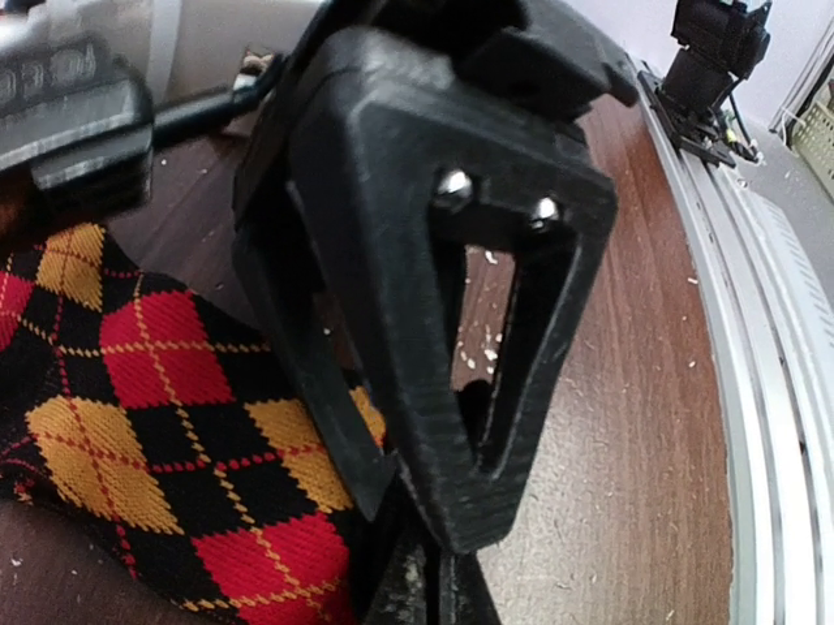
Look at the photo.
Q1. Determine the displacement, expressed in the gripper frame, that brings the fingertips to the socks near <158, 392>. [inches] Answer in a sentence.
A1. It's 3 inches left, 1 inch up and 1 inch forward.

